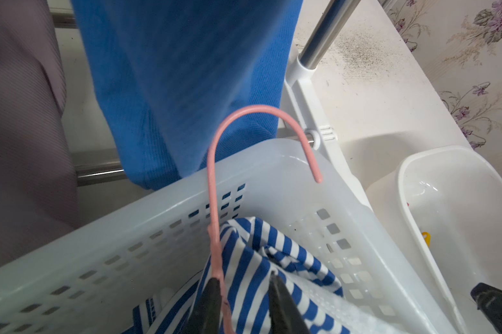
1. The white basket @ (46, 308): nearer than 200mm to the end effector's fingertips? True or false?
True.
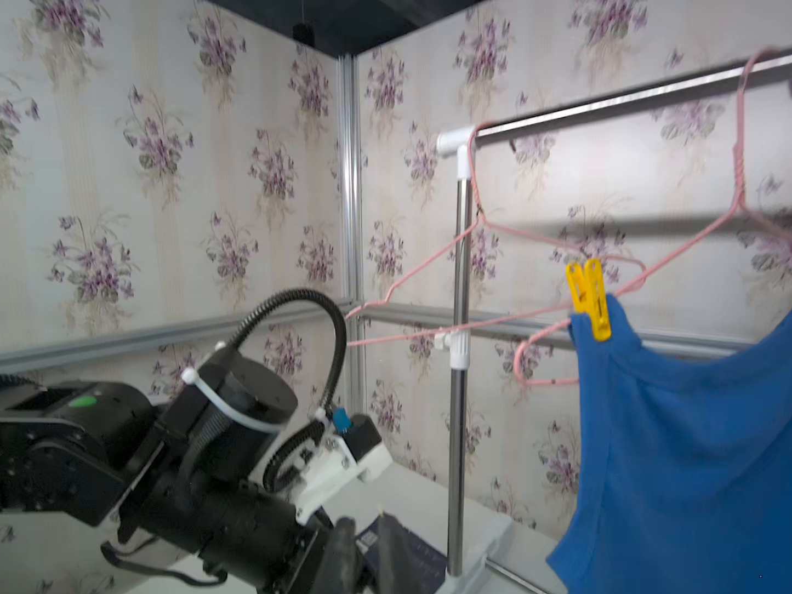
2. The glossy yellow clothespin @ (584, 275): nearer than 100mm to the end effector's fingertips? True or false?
False.
